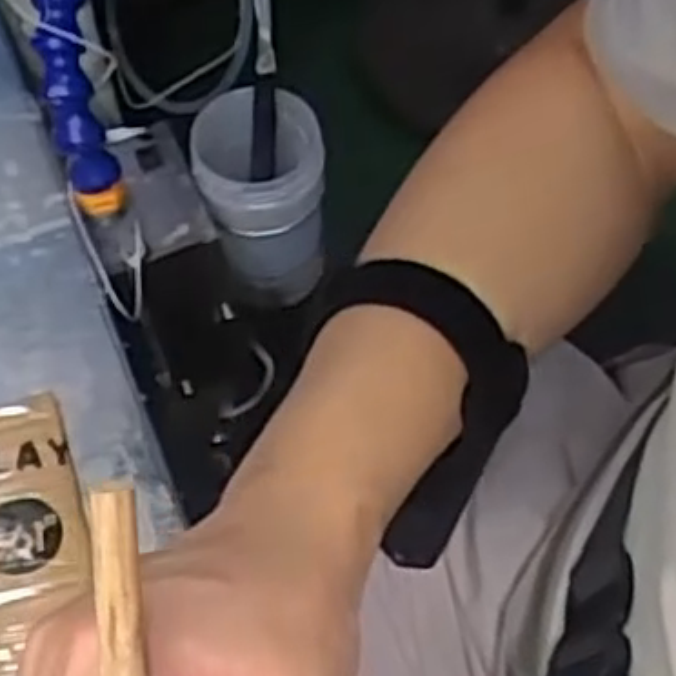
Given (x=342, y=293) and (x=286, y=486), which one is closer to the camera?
(x=286, y=486)

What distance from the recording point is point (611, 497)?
18.34 inches

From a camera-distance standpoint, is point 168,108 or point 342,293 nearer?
point 342,293

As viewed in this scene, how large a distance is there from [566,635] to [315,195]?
0.303 meters

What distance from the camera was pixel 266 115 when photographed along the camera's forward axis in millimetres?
674

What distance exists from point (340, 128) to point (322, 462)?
148.0 cm

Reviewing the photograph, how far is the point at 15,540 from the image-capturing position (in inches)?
18.94

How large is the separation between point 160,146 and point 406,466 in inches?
14.57

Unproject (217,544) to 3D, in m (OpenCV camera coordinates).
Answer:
(-0.032, 0.055, 0.316)

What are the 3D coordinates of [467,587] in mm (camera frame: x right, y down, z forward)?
(60, 117, 556)

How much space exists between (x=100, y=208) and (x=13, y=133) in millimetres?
68

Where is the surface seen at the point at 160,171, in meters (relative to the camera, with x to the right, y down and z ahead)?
(-0.101, -0.095, 0.667)

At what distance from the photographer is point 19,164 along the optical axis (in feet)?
1.901

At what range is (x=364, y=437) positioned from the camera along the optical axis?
13.76 inches

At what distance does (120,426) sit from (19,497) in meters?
0.053

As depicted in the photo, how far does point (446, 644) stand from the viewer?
557 mm

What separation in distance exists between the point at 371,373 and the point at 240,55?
16.48 inches

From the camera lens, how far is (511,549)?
557 millimetres

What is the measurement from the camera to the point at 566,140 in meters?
0.420

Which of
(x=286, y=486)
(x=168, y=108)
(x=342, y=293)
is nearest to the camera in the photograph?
(x=286, y=486)

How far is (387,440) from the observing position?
1.161 ft

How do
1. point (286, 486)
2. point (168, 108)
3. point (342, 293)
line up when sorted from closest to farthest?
point (286, 486) < point (342, 293) < point (168, 108)
